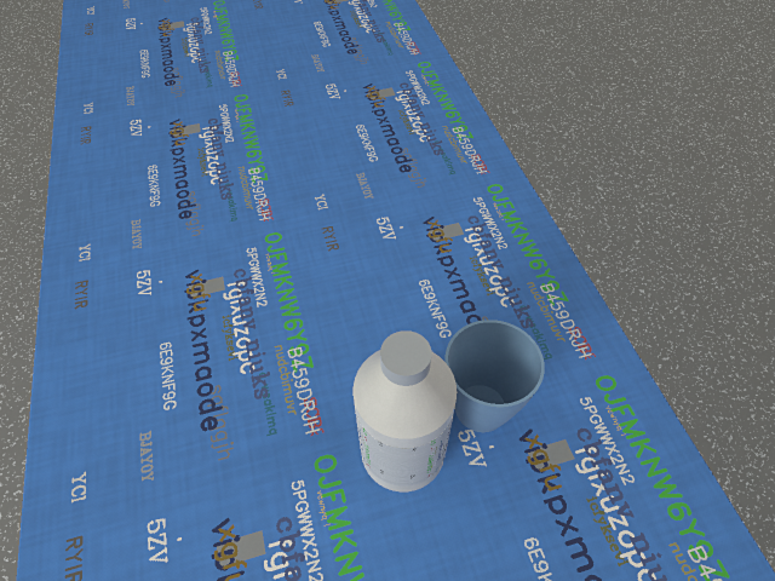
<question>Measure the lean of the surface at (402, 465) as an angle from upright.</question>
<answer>~0°.</answer>
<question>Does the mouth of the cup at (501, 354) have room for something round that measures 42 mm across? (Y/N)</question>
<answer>Y.</answer>
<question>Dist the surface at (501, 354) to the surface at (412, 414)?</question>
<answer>~138 mm.</answer>
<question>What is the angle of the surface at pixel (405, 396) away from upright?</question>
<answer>~34°.</answer>
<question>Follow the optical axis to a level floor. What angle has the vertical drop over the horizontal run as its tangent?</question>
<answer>~54°.</answer>
